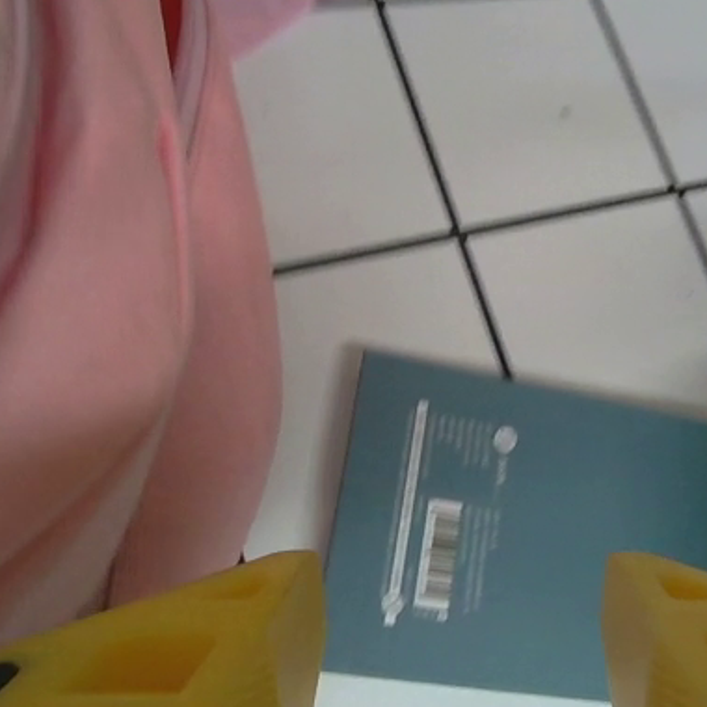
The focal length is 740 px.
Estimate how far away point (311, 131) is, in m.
0.26
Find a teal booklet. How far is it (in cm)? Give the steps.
Location: (490, 492)
Opposite edges: (528, 693), (580, 395)
Size in pixels = sqrt((580 - 528)^2 + (693 - 395)^2) = 303 px
Physical size: about 9.1 cm
Depth = focal length * physical size / size in pixels = 740 * 9.1 / 303 = 22.2 cm
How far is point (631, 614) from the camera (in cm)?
8.0
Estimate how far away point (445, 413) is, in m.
0.23
